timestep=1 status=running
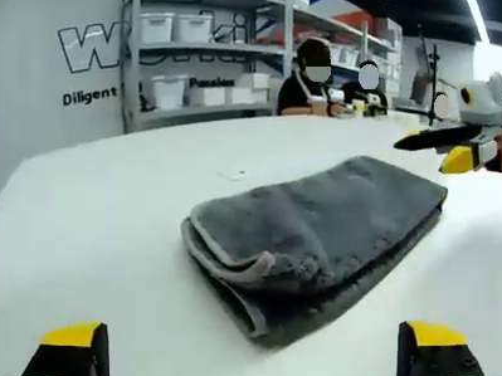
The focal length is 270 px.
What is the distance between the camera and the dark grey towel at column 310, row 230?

0.243 metres.

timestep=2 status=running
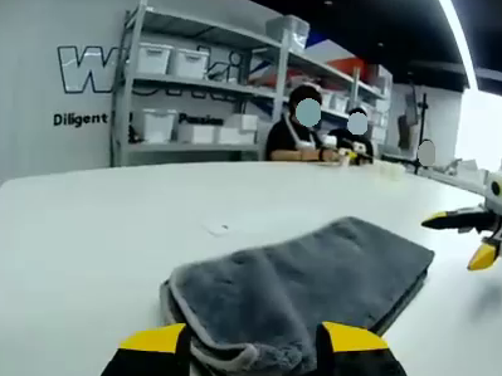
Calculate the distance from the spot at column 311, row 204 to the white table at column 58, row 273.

0.558 metres.

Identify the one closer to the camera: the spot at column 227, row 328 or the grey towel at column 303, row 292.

The spot at column 227, row 328.

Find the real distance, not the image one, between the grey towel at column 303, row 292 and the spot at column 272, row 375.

0.123 metres.

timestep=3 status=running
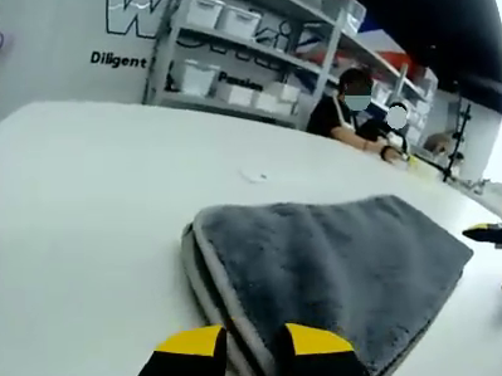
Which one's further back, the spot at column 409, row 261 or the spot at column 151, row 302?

The spot at column 409, row 261.

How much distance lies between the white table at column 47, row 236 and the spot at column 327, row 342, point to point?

0.205 metres.

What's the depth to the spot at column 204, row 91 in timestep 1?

2.211 metres.

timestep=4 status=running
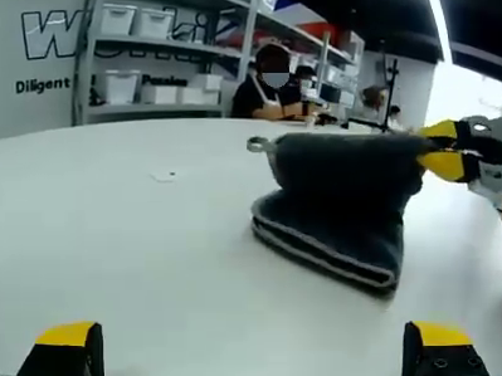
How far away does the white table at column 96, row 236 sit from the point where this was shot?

0.236 metres.

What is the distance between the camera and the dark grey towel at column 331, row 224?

0.267 metres.

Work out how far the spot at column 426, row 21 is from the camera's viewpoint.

3.211 metres.

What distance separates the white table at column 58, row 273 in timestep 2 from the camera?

0.251 metres.

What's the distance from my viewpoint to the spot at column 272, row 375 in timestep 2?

0.130 metres.

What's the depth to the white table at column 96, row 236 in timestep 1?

0.276 metres.

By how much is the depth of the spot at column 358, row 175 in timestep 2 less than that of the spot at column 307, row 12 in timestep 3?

0.954 metres.

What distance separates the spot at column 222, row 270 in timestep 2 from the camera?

0.263 metres.

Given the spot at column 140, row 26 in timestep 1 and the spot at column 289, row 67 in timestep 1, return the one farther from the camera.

The spot at column 289, row 67 in timestep 1.

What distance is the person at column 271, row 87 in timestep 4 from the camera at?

1.613 metres.

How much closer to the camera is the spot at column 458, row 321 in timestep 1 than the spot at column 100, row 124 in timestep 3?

0.322 metres.

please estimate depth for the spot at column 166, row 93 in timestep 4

2.158 metres.

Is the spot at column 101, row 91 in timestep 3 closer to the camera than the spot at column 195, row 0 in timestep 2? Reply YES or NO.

YES.

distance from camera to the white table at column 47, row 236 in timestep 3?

0.161 metres.

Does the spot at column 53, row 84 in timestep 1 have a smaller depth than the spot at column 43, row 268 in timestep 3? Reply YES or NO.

NO.

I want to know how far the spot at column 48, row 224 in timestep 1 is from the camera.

0.296 metres.

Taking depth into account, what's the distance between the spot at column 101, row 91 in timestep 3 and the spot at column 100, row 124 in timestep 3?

2.025 metres.

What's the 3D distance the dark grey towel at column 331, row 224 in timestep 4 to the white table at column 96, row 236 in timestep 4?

0.244 metres.

